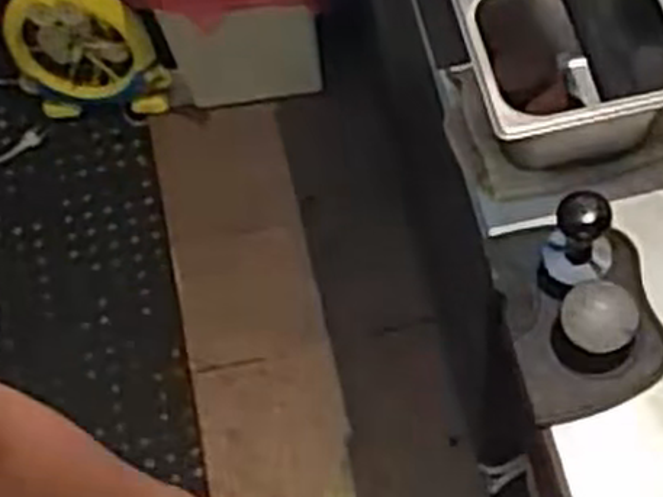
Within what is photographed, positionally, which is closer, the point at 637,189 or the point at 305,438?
the point at 637,189

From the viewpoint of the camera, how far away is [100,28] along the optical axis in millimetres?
1797

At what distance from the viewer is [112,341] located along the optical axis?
1.725 metres

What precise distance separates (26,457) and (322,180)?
48.52 inches

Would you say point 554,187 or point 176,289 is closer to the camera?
point 554,187

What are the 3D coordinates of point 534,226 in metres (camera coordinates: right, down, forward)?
(0.174, -0.019, 0.911)

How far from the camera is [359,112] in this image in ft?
5.678

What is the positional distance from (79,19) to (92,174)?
0.843 ft

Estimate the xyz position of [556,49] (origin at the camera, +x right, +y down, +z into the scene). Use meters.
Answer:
(0.193, -0.170, 0.927)

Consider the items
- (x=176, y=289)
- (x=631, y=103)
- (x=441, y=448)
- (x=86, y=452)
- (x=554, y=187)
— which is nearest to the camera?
(x=86, y=452)

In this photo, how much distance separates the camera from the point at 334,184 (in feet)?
5.848

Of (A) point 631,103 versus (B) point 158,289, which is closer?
(A) point 631,103

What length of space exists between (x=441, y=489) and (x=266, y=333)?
0.375 meters

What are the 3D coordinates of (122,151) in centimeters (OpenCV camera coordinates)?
(-35.3, -16.2, 188.7)

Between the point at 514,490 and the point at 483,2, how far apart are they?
79.4 centimetres

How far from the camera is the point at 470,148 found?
0.930 metres

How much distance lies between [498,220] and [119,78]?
1099 millimetres

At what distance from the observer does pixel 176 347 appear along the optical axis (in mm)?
1717

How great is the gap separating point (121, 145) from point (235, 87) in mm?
222

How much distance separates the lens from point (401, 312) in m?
1.688

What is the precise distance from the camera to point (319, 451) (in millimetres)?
1633

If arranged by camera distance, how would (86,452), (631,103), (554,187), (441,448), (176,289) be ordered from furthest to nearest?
(176,289)
(441,448)
(554,187)
(631,103)
(86,452)

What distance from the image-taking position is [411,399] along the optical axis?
1.642 metres
